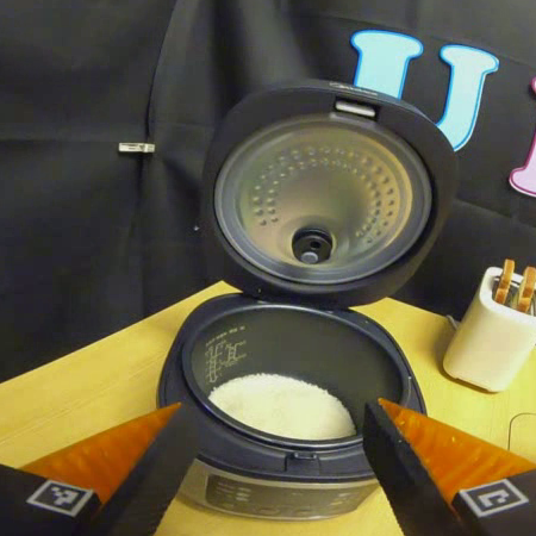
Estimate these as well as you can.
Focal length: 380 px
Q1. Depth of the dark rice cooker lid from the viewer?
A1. About 331 millimeters

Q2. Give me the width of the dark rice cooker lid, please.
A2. About 229 millimeters

